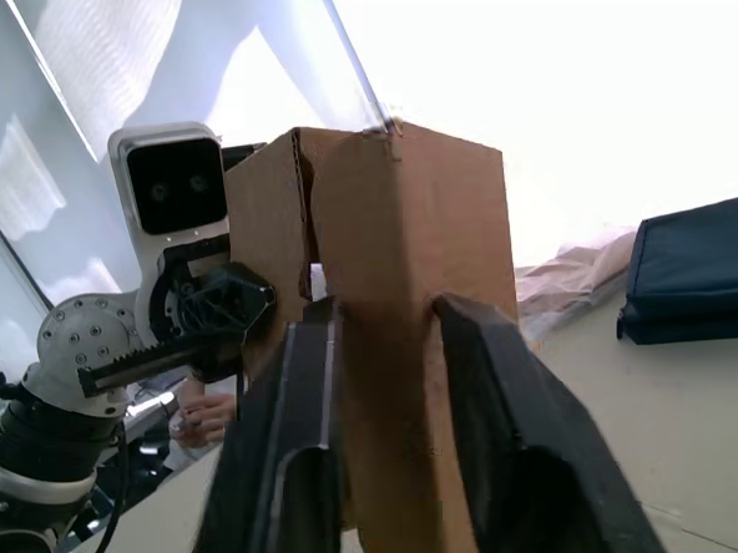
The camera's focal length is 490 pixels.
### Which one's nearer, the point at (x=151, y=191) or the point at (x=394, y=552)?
the point at (x=394, y=552)

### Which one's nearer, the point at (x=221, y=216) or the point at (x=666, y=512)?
the point at (x=221, y=216)

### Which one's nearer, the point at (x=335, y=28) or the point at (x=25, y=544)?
the point at (x=25, y=544)

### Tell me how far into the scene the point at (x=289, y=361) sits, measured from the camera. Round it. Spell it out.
seven centimetres

